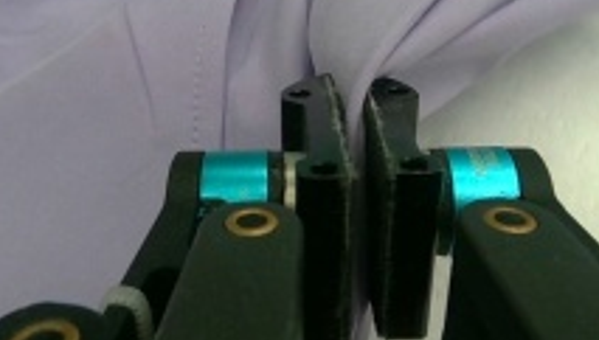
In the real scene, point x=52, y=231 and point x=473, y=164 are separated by 9.4 cm, point to point.
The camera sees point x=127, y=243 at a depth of 13.4 cm.
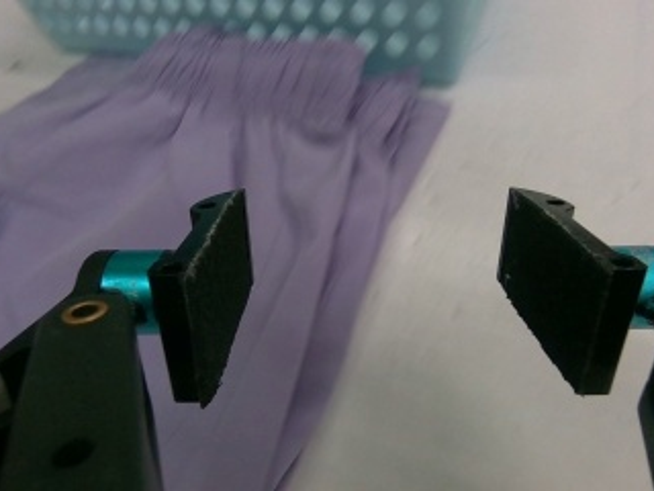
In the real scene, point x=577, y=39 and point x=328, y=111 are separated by 13.6 cm, point to point.
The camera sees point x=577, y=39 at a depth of 22.2 cm.
